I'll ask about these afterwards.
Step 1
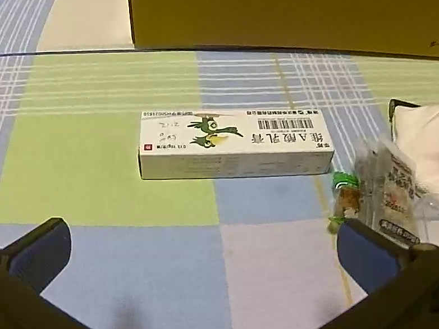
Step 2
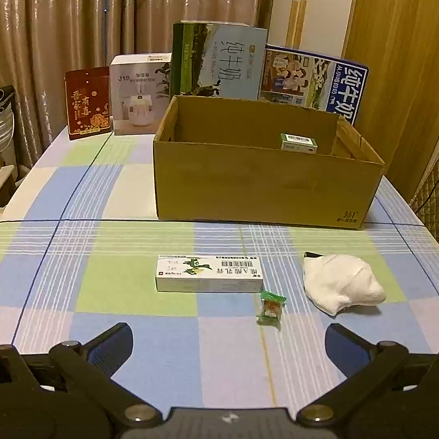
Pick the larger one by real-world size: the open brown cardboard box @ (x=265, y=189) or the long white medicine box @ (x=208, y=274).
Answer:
open brown cardboard box
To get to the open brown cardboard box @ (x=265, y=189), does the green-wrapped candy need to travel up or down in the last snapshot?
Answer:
up
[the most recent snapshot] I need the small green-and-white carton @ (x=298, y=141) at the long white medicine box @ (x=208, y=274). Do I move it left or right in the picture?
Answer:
left
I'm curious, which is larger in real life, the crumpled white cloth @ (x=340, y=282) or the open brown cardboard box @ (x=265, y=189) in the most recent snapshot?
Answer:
open brown cardboard box
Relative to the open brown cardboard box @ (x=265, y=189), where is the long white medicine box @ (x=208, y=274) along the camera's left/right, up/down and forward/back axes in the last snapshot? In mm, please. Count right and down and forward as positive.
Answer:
(-75, 112, -70)
